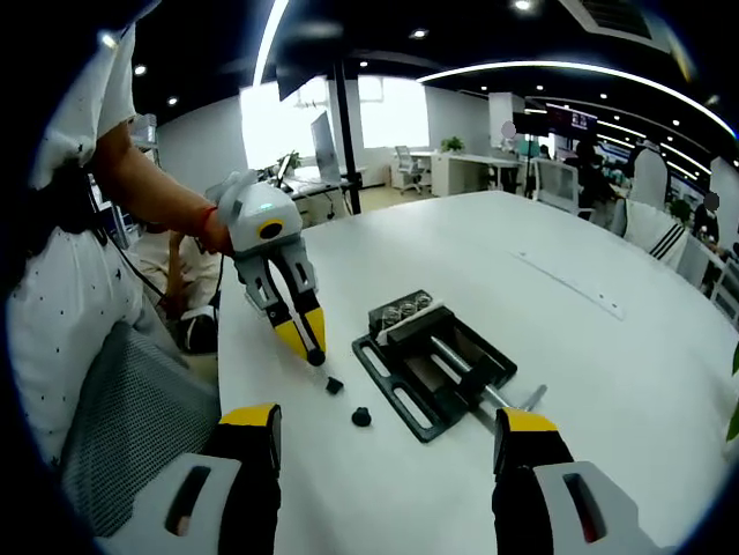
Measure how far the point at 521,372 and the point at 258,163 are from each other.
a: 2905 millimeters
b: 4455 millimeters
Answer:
b
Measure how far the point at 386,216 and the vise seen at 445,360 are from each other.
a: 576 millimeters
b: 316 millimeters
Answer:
a
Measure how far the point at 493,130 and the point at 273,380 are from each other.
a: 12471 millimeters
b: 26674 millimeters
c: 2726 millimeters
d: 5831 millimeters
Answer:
d
